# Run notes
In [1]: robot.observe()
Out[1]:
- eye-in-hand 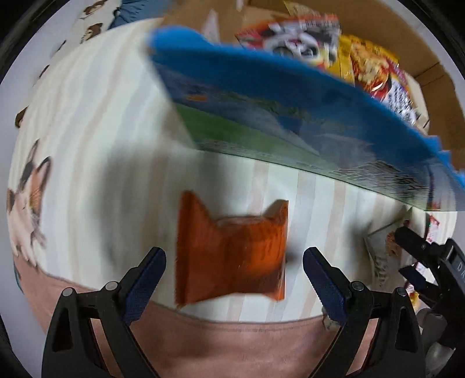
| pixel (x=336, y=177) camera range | 12.7 centimetres |
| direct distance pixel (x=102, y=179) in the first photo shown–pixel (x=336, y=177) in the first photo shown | 19.1 centimetres |
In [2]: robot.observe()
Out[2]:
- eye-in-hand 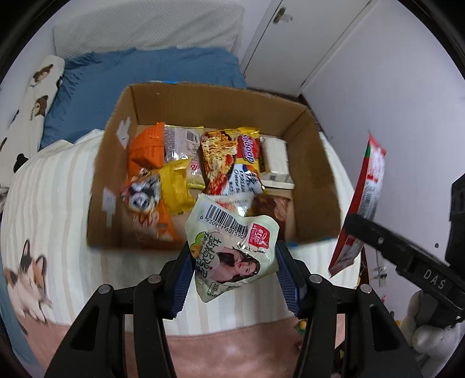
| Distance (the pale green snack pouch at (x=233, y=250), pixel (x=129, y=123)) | 28.1 centimetres |
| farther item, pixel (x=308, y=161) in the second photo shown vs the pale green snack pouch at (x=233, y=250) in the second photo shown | pixel (x=308, y=161) in the second photo shown |
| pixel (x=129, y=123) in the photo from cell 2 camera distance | 25.0 centimetres |
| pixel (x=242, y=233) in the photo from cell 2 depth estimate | 10.6 centimetres |
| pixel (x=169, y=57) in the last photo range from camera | 85.9 centimetres |
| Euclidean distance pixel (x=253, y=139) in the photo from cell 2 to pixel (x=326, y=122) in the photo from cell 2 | 177.6 centimetres |
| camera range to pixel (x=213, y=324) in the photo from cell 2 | 24.2 centimetres |
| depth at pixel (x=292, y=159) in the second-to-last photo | 11.0 centimetres |
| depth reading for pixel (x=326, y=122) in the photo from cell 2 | 161.7 centimetres |
